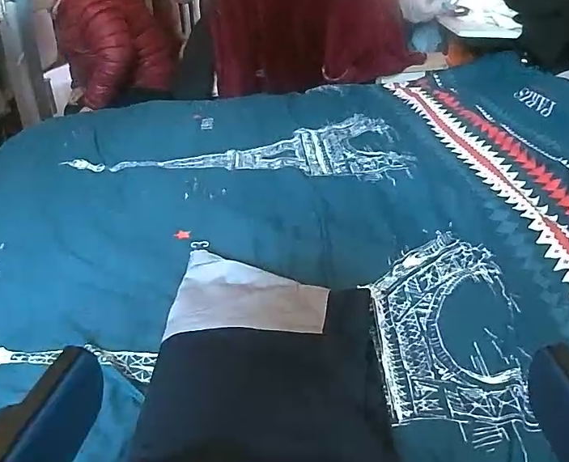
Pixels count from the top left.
So how far away from us is the surface at (473,452) in this picture? (Unit: inches)

17.0

Range to the surface at (310,107)? (Unit: inches)

52.0

How far are the surface at (410,260) and the surface at (367,122) from each other? (Unit: inches)

23.0

